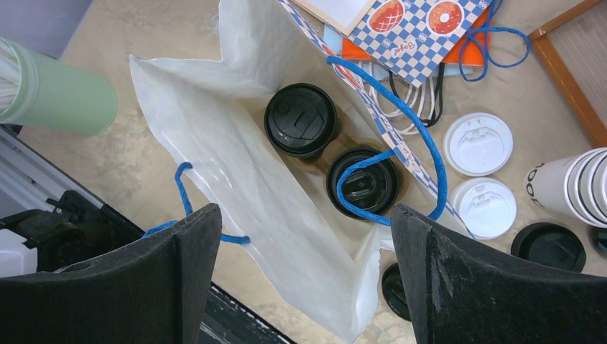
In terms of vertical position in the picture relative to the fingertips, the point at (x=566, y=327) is further down.
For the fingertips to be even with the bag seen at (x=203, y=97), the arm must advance 19.0 cm.
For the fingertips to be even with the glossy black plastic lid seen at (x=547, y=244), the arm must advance 10.9 cm.
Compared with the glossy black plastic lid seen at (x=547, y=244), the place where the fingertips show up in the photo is higher.
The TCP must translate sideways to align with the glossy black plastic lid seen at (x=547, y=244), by 32.7 cm to the right.
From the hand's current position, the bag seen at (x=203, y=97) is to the left.
